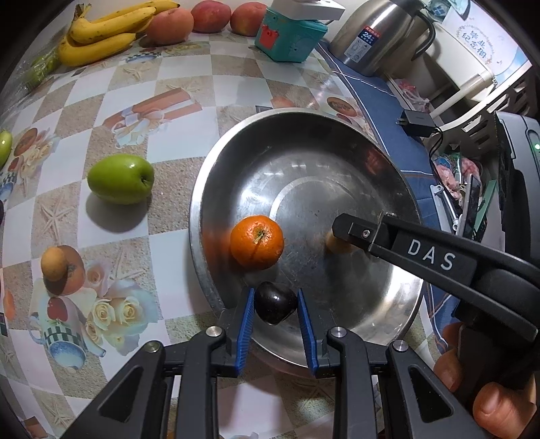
front-most of the spot at (x=307, y=338), the spot at (x=266, y=72): the spot at (x=307, y=338)
closer to viewer the spot at (x=288, y=154) vs the spot at (x=195, y=203): the spot at (x=195, y=203)
front-most of the spot at (x=135, y=184), the spot at (x=386, y=277): the spot at (x=135, y=184)
the spot at (x=405, y=286) distance from lens: 0.186m
